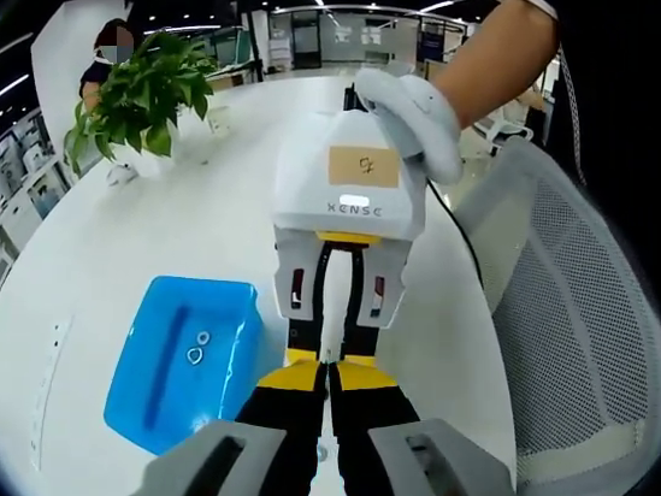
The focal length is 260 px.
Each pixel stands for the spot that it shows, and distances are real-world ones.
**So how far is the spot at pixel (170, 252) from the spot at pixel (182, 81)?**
33.6 centimetres

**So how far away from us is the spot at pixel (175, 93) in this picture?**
38.9 centimetres

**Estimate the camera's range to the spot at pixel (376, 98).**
9.2 centimetres

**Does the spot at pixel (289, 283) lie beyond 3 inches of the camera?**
yes

